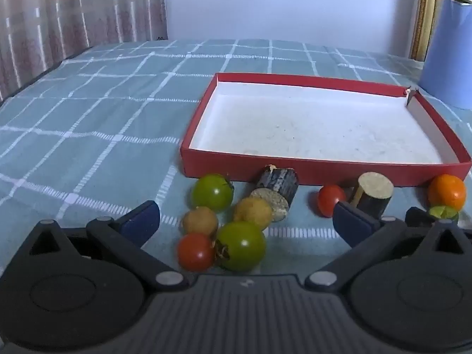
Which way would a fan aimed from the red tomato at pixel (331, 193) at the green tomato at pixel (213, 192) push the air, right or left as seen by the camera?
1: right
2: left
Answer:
2
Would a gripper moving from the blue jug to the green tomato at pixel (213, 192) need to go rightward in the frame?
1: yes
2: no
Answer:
2
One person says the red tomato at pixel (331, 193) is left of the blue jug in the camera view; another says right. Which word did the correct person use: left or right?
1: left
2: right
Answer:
1
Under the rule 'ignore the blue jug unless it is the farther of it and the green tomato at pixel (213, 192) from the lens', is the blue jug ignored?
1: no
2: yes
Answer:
1
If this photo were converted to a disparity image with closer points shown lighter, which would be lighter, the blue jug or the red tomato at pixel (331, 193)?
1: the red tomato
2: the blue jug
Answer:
1
